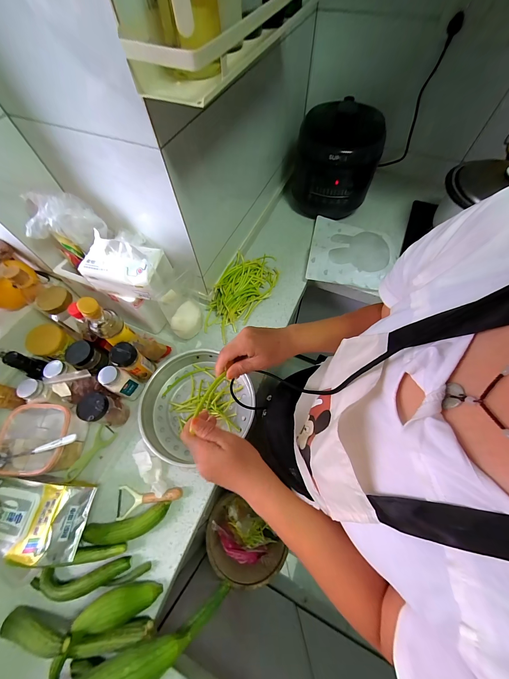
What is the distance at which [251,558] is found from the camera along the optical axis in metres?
0.885

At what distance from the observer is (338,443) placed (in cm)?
23.2

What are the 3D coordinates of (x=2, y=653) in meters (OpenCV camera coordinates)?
(-0.444, 0.553, 0.428)

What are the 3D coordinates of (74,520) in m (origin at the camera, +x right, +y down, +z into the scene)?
(-0.325, 0.326, 0.439)

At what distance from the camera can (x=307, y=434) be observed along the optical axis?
336mm

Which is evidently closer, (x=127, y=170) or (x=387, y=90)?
(x=127, y=170)

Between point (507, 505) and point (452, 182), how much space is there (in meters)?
0.837

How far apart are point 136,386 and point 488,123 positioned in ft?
4.244

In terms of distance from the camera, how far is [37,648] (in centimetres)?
37.6

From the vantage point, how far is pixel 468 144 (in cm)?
80.3

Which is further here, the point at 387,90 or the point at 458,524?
the point at 387,90

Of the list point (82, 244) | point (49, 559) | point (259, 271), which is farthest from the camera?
point (259, 271)

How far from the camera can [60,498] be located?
1.435 feet

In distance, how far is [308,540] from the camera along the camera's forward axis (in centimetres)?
27.6

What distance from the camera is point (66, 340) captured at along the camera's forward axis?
57.6 centimetres

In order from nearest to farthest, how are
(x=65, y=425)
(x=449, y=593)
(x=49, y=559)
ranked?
(x=449, y=593), (x=49, y=559), (x=65, y=425)

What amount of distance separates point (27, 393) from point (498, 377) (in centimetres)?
74.6

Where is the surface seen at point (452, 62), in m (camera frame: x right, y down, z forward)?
(0.538, -0.754, 0.662)

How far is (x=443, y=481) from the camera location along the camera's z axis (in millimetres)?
173

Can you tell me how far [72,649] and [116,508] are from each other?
0.631ft

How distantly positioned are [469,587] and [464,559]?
0.044 ft

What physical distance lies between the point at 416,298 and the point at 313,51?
97.2 cm

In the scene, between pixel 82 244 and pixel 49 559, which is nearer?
pixel 49 559
